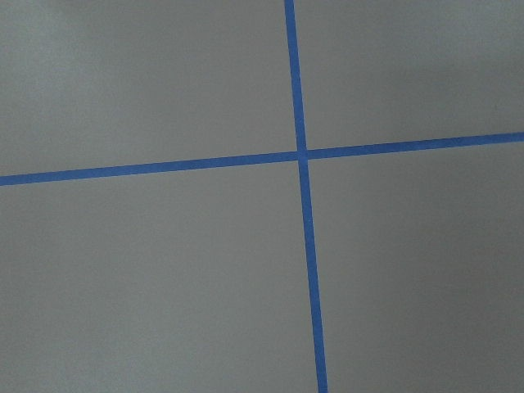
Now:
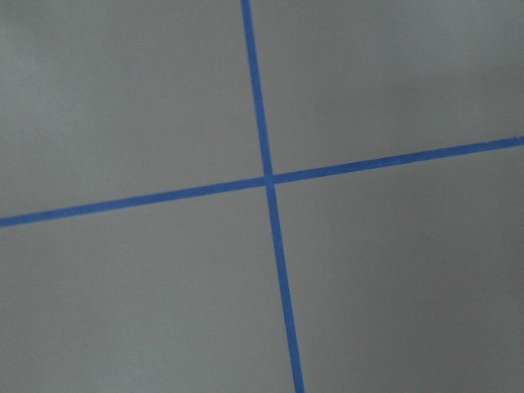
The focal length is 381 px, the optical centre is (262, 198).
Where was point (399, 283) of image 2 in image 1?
[428, 269]
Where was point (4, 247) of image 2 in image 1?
[21, 206]
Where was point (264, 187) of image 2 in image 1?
[296, 162]
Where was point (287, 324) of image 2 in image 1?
[311, 304]
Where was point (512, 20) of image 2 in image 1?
out of view
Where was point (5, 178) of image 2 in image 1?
[26, 134]
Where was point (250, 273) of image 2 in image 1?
[276, 250]
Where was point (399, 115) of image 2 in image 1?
[441, 97]
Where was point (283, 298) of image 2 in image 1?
[309, 277]
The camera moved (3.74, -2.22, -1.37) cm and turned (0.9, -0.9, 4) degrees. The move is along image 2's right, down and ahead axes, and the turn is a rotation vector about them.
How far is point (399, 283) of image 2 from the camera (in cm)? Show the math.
In image 1: (428, 269)
Lens distortion: small
Without the rotation = (428, 269) rotated by (-0.9, 0.9, -4) degrees = (440, 264)
Shift in x = 440 - 399 = 41 px
Pixels from centre = 440 - 262 = 178 px
Depth = (focal length × move right - pixels from centre × move ahead) / shift = (381 × 3.74 - 178 × (-1.37)) / 41 = (1424.94 - (-243.86)) / 41 = 1668.8 / 41 = 40.7 cm
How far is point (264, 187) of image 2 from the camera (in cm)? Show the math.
In image 1: (296, 162)
Lens distortion: small
Without the rotation = (296, 162) rotated by (-0.9, 0.9, -4) degrees = (300, 165)
Shift in x = 300 - 264 = 36 px
Pixels from centre = 300 - 262 = 38 px
Depth = (focal length × move right - pixels from centre × move ahead) / shift = (381 × 3.74 - 38 × (-1.37)) / 36 = (1424.94 - (-52.06)) / 36 = 1477 / 36 = 41.0 cm
